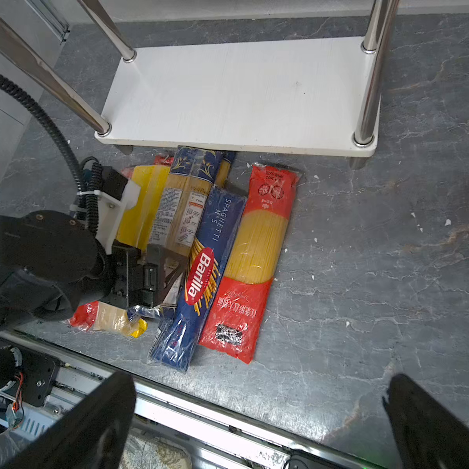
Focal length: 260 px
- Would the robot find the red-ended pack at x=236, y=315 too wide for its fingers, which open to 40 mm? Answer yes or no.
= yes
- Starting from the blue Barilla pack at x=173, y=347, which way in the image do you go to reach the white label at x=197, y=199: up or down?
= up
- With respect to the picture, does the white label head down or up to reach the red-ended pack at x=236, y=315?
= down
